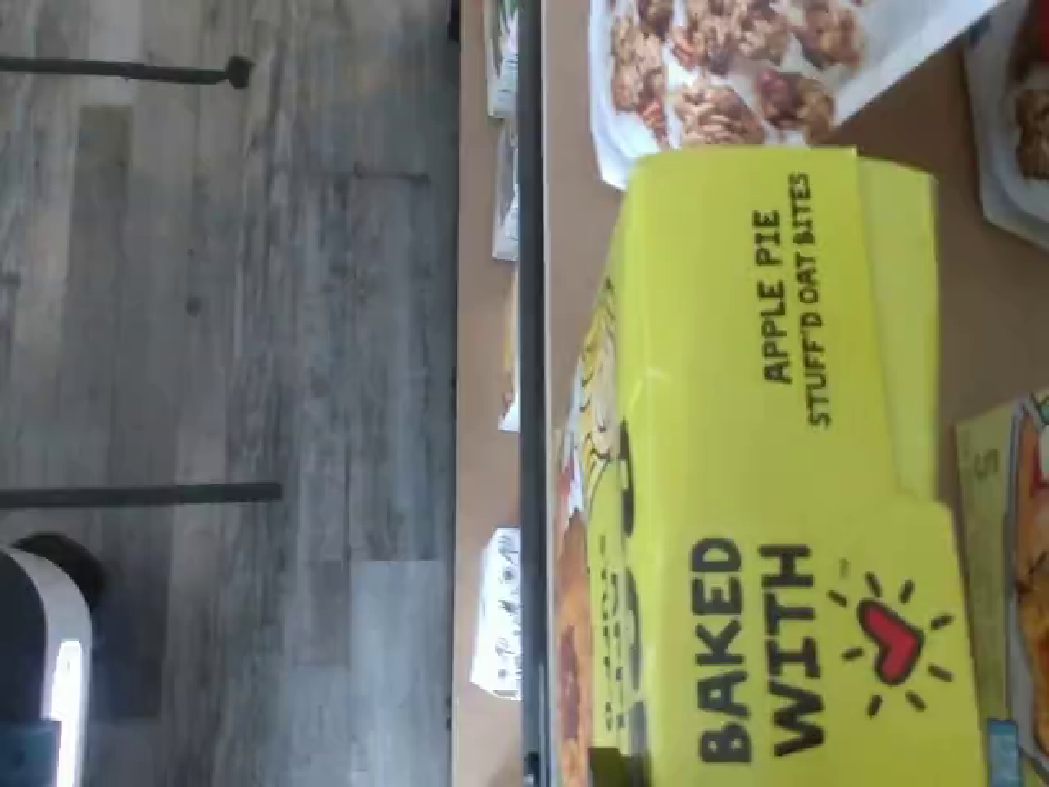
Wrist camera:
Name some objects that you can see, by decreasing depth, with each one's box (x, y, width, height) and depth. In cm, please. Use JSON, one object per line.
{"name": "white snack bag", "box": [470, 528, 51, 172], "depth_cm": 73.9}
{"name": "white snack bag", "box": [965, 0, 84, 249], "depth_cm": 31.9}
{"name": "white snack bag", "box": [588, 0, 412, 189], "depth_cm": 27.1}

